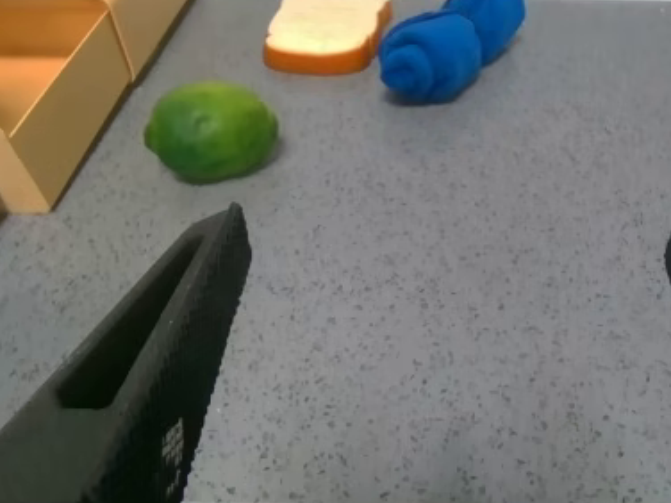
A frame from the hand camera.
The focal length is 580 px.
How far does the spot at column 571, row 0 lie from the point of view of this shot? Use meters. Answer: 0.602 m or so.
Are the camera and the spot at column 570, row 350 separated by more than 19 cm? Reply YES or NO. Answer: YES
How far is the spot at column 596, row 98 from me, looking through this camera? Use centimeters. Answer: Estimated at 45.9 cm.
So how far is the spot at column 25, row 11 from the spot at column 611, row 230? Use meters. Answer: Looks like 0.469 m.
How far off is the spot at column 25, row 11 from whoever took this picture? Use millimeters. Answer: I'd estimate 486 mm.
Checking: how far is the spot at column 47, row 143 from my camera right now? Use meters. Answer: The spot at column 47, row 143 sits about 0.398 m away.
